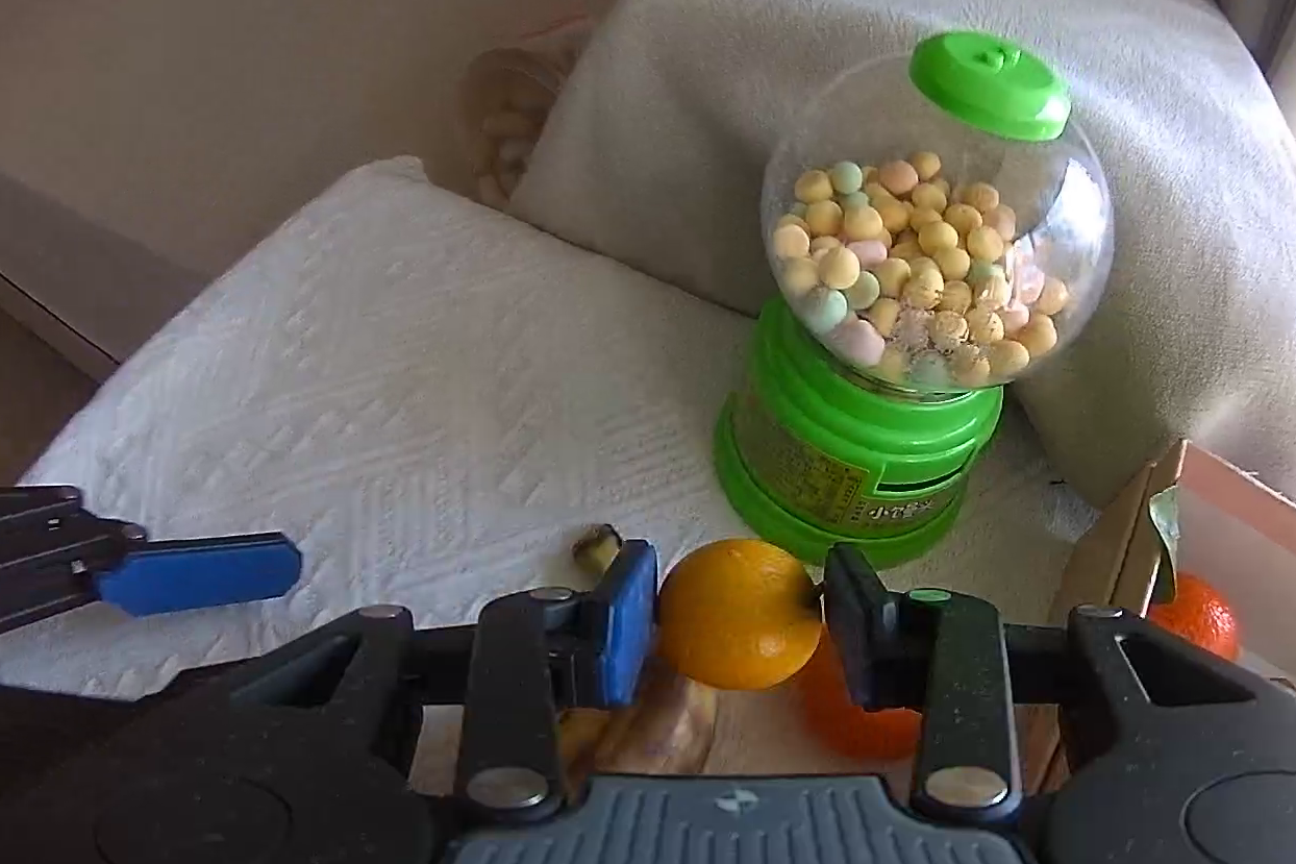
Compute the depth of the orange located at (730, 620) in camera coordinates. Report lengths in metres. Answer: 0.123 metres
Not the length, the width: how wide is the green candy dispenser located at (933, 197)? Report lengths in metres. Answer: 0.076 metres
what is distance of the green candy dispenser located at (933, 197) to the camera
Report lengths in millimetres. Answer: 167 millimetres
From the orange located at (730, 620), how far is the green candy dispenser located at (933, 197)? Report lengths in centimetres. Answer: 10.2 centimetres
